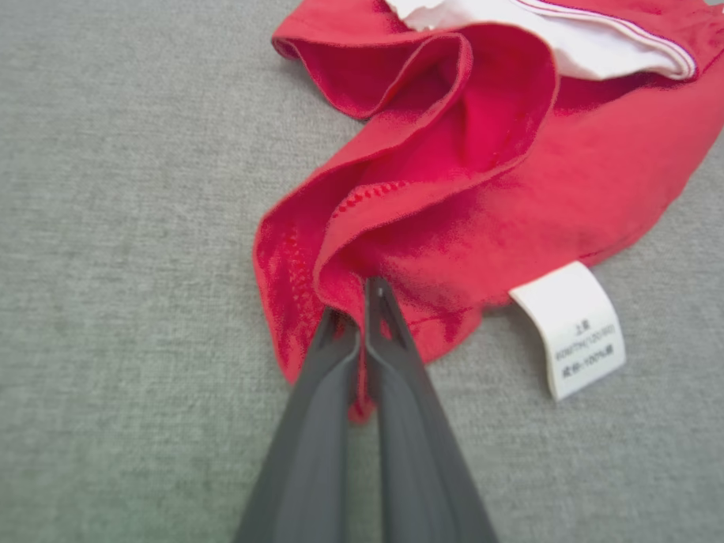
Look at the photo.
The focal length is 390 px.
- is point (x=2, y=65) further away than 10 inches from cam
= No
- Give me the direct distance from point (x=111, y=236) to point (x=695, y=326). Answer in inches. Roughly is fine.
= 7
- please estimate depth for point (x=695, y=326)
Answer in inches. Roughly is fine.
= 5
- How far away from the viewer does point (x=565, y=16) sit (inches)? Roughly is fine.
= 7
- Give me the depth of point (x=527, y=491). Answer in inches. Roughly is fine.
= 3
